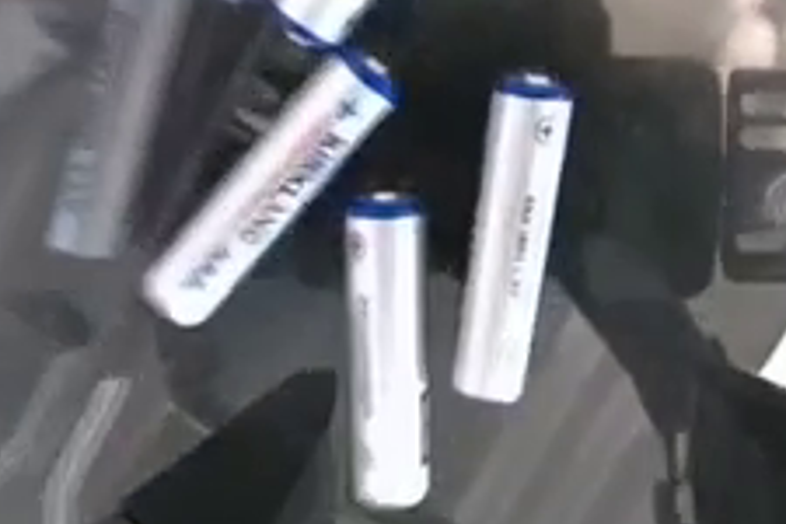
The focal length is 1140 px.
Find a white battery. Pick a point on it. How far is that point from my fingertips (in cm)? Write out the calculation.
Where the fingertips would meet: at (521, 419), depth ≈ 10.9 cm
White battery: at (525, 134), depth ≈ 15.3 cm
Ahead = object depth − fingertip depth = 15.3 − 10.9 = 4.4 cm
Right of the fingertips ≈ 0.5 cm
Down from the fingertips ≈ -3.1 cm
Total distance = √(ahead² + right² + down²) = √(4.4² + 0.5² + (-3.1)²) = 5.4 cm
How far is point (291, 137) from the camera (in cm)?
15.3
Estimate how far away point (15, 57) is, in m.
0.161
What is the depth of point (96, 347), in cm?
17.0
